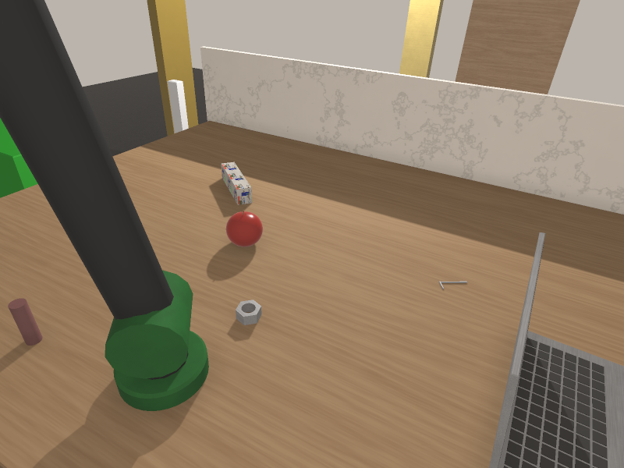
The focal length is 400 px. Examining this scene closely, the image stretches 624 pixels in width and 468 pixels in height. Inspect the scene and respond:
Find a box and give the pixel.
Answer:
[236,183]

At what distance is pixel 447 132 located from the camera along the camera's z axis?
47.85 inches

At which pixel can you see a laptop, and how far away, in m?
(558, 402), 0.573 m

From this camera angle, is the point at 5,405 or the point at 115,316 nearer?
the point at 115,316

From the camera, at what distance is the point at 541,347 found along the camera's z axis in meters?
0.659

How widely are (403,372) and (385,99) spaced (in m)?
0.901

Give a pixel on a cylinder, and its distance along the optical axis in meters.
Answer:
(25, 321), 0.609 meters

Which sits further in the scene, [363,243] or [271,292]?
[363,243]

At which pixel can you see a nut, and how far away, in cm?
(246,316), 67.9 cm

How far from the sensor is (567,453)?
51.1 cm

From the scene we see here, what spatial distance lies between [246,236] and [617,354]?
0.694 m

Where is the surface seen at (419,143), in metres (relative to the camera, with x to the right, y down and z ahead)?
(0.337, -0.283, 1.272)

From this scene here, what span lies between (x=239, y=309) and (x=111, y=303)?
0.248 meters

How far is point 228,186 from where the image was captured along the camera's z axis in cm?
111.8

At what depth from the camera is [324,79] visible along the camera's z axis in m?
1.322

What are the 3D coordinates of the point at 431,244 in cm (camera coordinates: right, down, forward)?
(27.5, 2.4, 92.9)

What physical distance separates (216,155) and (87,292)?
692 mm

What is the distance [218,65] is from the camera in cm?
149.2

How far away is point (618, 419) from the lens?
55.5cm

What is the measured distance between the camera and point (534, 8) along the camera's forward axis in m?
1.506

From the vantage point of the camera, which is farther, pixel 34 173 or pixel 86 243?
pixel 86 243
